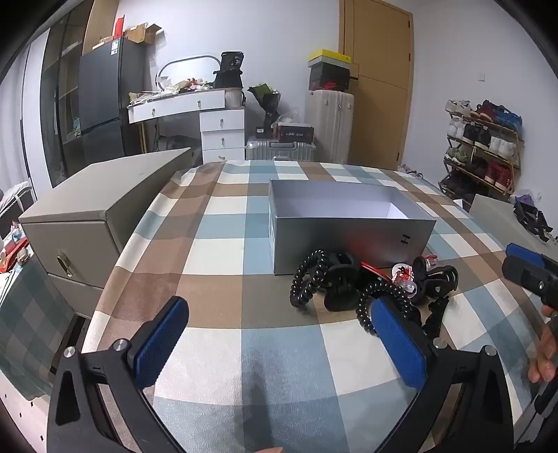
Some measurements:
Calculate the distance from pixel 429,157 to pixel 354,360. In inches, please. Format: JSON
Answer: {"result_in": 89.3}
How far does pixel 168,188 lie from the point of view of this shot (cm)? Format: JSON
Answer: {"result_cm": 36.4}
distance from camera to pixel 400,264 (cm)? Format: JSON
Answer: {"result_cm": 21.9}
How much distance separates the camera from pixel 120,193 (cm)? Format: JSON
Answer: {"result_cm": 26.6}
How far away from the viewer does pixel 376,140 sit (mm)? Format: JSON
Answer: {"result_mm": 1978}
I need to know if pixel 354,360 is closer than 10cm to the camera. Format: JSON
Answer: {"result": false}
